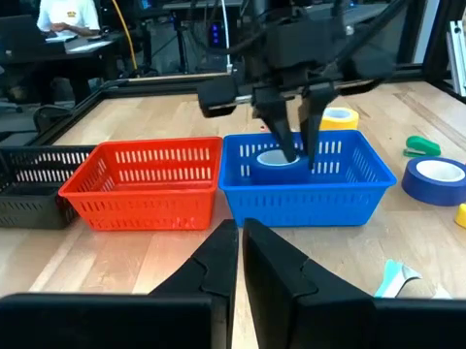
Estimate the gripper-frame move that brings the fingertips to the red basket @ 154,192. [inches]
left 2.4 inches / down 2.2 inches / forward 6.7 inches
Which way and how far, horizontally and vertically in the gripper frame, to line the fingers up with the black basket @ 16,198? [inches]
left 8.0 inches / down 2.8 inches
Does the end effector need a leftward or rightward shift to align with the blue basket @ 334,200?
right
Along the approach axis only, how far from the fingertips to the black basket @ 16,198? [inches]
about 7.4 inches
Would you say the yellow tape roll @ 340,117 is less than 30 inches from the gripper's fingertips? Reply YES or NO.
YES
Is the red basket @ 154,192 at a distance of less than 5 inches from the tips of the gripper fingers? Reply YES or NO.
NO
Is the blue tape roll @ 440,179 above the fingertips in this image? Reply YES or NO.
YES
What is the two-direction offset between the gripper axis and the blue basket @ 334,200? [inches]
right 4.0 inches / down 2.4 inches
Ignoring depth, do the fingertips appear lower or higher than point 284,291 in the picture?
higher
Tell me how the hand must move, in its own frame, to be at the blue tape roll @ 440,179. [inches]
right 9.1 inches / down 2.3 inches / forward 8.3 inches
